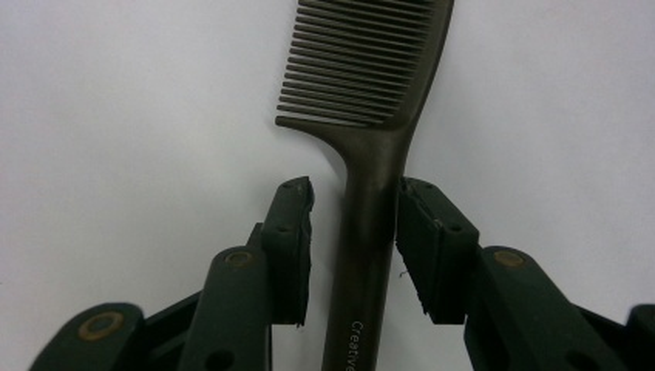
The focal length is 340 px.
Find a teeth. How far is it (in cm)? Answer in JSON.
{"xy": [356, 70], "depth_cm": 9.4}
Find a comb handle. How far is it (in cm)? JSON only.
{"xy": [371, 232], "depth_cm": 9.4}
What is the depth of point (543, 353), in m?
0.04
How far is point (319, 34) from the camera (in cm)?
9.5
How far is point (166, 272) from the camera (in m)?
0.12
